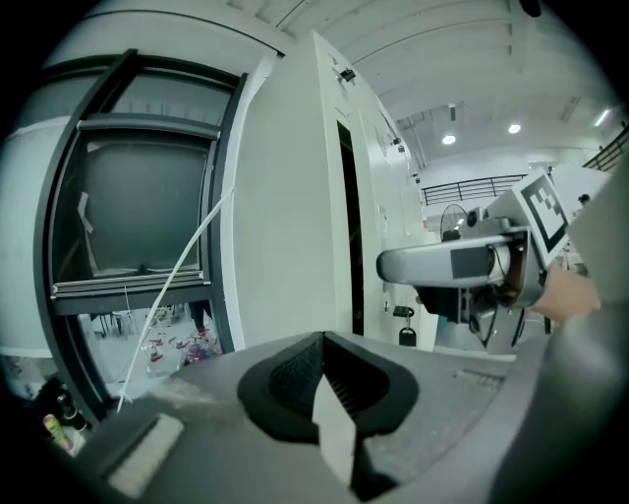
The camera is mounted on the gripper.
<question>From the surface at 224,343, how far is the surface at 261,174?</question>
<answer>830 mm</answer>
<question>From the surface at 347,231, how far is the surface at 189,181?</question>
<answer>864 mm</answer>
<question>From the surface at 323,136, how far is the surface at 293,238?</question>
<answer>137 mm</answer>
<question>Quick one: depth of the surface at 333,308?</question>
<answer>154 mm</answer>
<question>Range to the surface at 347,231?</question>
<answer>167 mm</answer>
<question>Say the depth of the surface at 261,174.</question>
<answer>273 mm</answer>
<question>Which lies at a shorter distance from the camera: the surface at 323,136 or the surface at 224,343?</question>
<answer>The surface at 323,136</answer>
<question>What's the camera depth reading for the surface at 293,238?</question>
<answer>199 mm</answer>
